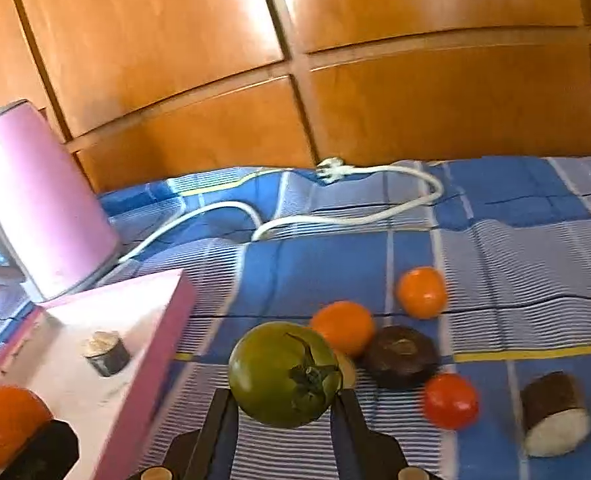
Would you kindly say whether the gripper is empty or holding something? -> Holding something
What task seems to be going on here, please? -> Picking up and sorting produce
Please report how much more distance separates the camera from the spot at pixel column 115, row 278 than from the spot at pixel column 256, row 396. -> Approximately 323 mm.
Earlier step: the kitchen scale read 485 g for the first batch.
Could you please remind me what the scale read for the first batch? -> 485 g
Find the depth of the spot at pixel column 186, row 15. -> About 463 mm.
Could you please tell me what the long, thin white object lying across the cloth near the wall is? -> It looks like a white cable or cord.
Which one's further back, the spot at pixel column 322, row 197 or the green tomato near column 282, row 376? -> The spot at pixel column 322, row 197, by depth.
